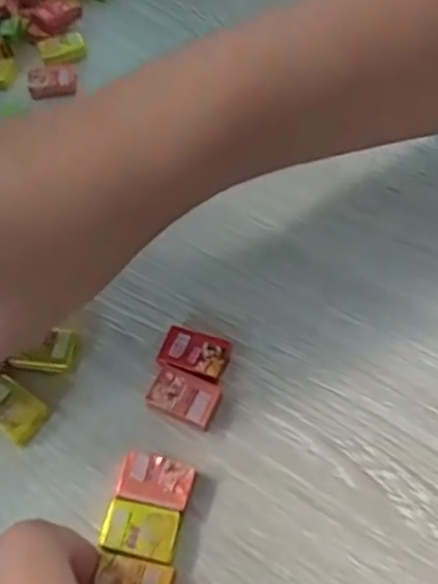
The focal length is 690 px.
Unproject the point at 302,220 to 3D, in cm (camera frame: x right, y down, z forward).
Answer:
(3.8, -3.3, 31.5)

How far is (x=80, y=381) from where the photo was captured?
282 mm

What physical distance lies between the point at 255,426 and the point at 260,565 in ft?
0.160

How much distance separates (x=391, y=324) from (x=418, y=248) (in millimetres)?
42

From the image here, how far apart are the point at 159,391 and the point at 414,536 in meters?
0.103

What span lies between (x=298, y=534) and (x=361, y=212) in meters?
0.145

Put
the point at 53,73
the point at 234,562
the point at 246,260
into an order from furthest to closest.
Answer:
the point at 53,73 > the point at 246,260 > the point at 234,562

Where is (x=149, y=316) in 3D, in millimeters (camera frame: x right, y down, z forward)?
(-30, 10, 295)

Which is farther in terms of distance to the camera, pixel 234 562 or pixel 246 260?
pixel 246 260

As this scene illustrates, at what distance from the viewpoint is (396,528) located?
243 mm

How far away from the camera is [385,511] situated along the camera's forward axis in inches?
9.71

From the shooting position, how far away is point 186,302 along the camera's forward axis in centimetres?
29.7

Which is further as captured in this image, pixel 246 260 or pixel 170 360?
pixel 246 260

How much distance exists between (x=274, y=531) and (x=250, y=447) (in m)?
0.031

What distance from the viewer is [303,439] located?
0.262 m

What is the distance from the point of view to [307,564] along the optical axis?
24.0 cm

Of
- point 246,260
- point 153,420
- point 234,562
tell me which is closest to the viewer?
point 234,562

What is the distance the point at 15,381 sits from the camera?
276 mm

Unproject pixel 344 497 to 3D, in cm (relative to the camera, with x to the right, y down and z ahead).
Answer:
(4.5, 7.2, 25.0)

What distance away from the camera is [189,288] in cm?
30.0

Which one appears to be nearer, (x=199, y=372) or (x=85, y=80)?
(x=199, y=372)

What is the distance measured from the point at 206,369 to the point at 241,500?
5.0cm

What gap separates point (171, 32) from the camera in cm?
40.1
